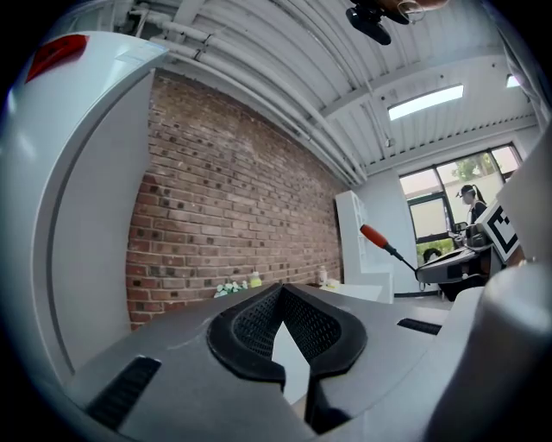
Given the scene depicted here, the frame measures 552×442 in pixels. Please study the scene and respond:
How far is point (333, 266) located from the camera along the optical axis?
5.126 feet

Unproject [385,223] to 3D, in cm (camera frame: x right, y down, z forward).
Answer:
(210.1, 5.8, 217.4)

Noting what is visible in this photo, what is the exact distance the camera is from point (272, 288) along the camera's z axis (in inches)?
3.97

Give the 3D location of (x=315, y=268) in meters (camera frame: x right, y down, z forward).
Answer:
(0.377, 0.506, 1.285)

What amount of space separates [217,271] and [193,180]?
546mm

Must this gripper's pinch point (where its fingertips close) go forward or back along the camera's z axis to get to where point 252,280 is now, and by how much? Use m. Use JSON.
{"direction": "forward", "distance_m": 0.628}

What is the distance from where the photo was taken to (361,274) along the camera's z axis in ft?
4.690

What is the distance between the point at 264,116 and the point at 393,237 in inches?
114.22

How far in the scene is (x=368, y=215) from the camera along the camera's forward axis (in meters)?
2.417

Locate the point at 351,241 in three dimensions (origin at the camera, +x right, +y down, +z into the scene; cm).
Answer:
(97.2, 28.2, 161.1)

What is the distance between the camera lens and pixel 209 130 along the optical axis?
2.558 ft

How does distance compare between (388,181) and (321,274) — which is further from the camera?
(388,181)

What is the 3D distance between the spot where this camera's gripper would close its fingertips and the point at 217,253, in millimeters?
704

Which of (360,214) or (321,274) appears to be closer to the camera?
(321,274)

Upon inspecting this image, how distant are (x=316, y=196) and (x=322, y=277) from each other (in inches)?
37.43

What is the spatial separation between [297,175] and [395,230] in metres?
2.232

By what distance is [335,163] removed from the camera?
2000 millimetres

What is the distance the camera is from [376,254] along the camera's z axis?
2.160 metres

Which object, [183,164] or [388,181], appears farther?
[388,181]

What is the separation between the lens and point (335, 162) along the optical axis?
1982mm

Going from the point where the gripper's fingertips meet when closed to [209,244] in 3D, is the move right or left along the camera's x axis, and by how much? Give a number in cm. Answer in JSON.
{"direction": "left", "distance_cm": 40.0}

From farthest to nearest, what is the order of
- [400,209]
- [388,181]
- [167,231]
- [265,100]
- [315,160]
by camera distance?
[388,181] → [400,209] → [315,160] → [265,100] → [167,231]

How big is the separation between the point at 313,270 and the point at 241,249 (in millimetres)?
820

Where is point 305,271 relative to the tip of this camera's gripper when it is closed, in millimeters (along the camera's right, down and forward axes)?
(246, 433, 1069)

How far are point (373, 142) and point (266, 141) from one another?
2.057 m

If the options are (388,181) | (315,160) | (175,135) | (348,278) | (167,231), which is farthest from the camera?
(388,181)

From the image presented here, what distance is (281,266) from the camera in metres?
0.996
